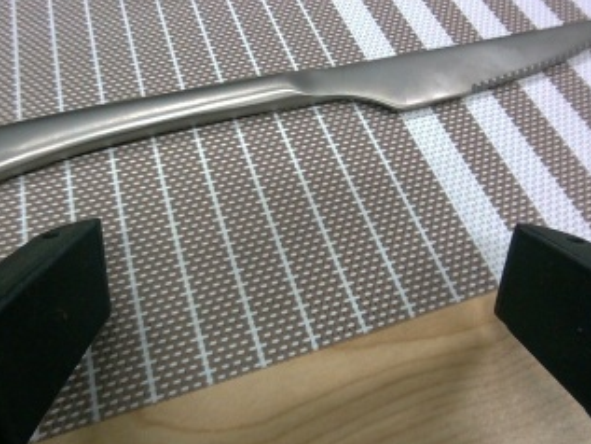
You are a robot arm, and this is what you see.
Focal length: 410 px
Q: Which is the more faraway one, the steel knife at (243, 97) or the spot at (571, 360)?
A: The steel knife at (243, 97)
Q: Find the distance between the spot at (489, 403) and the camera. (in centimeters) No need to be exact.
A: 9cm
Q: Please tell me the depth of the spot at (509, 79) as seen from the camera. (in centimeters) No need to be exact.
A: 14cm
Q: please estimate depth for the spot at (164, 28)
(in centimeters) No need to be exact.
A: 14cm
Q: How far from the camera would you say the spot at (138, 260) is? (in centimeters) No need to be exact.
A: 10cm
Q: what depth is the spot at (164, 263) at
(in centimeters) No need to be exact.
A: 10cm
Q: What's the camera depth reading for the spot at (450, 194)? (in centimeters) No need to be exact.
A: 12cm
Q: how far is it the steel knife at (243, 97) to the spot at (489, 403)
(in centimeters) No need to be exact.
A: 10cm
